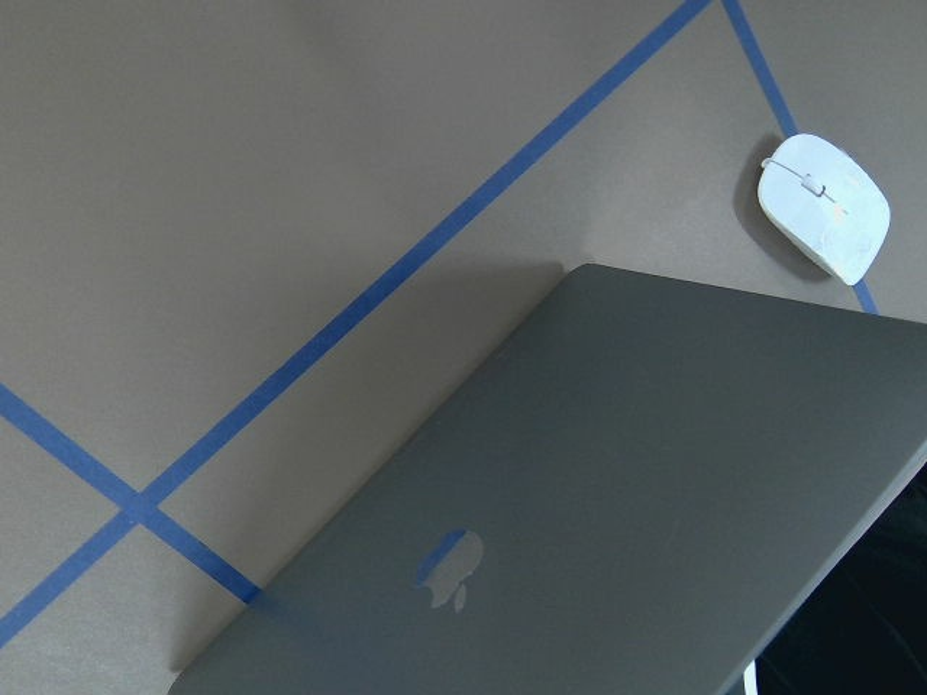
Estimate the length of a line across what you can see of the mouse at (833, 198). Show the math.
Actual size ≈ 6.3 cm
Edge pixels: (792, 240), (862, 170)
Size in the image = √((862 − 792)² + (240 − 170)²) = 99 px
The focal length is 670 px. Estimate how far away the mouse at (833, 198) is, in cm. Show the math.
Depth = focal length × actual size ÷ size in the image = 670 × 6.3 ÷ 99 = 42.6 cm
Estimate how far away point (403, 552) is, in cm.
27.9
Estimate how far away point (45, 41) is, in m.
0.26
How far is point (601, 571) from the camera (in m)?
0.20
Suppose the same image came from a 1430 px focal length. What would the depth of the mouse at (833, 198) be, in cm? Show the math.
Depth = focal length × actual size ÷ size in the image = 1430 × 6.3 ÷ 99 = 91.0 cm
